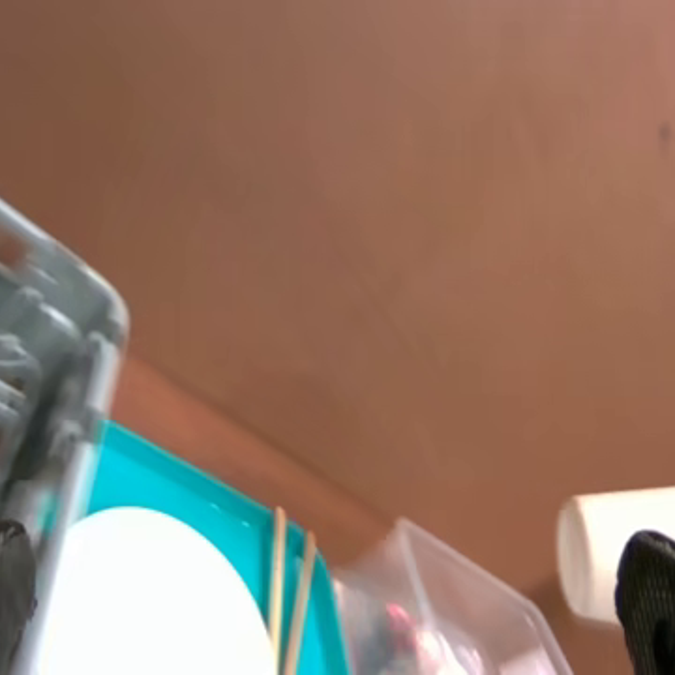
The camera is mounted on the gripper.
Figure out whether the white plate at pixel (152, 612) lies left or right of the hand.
left
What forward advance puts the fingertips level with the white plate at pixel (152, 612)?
about 217 mm
